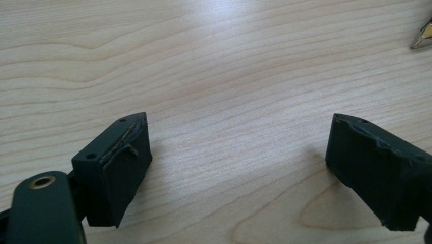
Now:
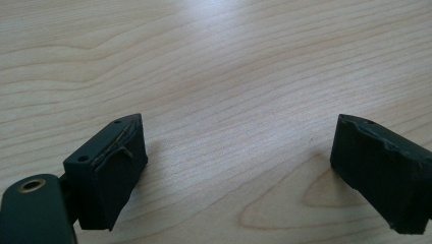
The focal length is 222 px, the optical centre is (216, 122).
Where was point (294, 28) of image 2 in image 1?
[301, 39]
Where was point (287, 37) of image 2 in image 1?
[294, 47]
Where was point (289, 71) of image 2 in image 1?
[294, 83]
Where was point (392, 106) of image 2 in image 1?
[397, 126]
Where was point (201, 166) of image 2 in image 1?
[197, 176]
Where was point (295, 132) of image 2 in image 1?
[296, 147]
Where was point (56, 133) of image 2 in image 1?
[52, 133]
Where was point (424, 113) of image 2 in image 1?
[430, 135]
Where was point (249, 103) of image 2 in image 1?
[250, 114]
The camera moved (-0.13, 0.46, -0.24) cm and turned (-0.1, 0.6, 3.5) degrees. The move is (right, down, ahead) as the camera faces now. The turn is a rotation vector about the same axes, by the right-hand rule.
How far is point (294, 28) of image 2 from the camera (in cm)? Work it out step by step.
Same point in image 1: (301, 39)
Lens distortion: small
Corrected for the turn = (301, 39) rotated by (0.1, -0.6, -3.5) degrees = (293, 34)
Disparity in y = 34 - 28 = 6 px, too small to triangulate
Depth ~ 13.7 cm
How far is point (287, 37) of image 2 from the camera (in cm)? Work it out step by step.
Same point in image 1: (294, 47)
Lens distortion: small
Corrected for the turn = (294, 47) rotated by (0.1, -0.6, -3.5) degrees = (287, 42)
Disparity in y = 42 - 37 = 5 px, too small to triangulate
Depth ~ 13.4 cm
